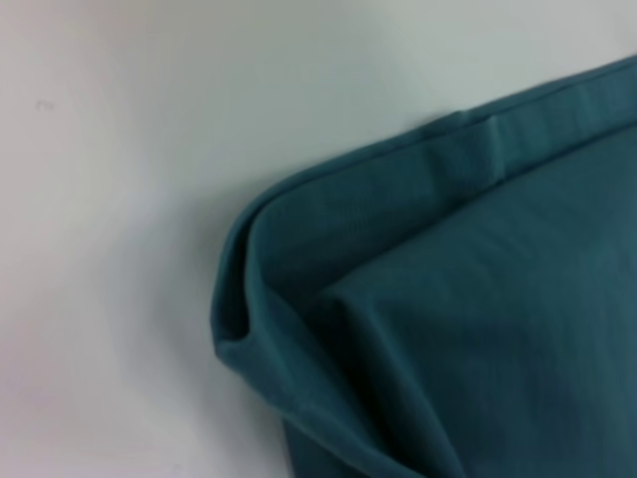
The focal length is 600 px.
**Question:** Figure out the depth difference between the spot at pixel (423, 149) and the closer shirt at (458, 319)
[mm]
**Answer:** 48 millimeters

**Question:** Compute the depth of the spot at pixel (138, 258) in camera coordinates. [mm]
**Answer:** 183 millimeters

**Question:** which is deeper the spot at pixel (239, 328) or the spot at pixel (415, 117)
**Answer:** The spot at pixel (415, 117)

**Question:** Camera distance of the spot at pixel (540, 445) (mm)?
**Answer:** 203 millimeters

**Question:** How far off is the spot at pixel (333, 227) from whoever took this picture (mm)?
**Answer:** 213 millimeters

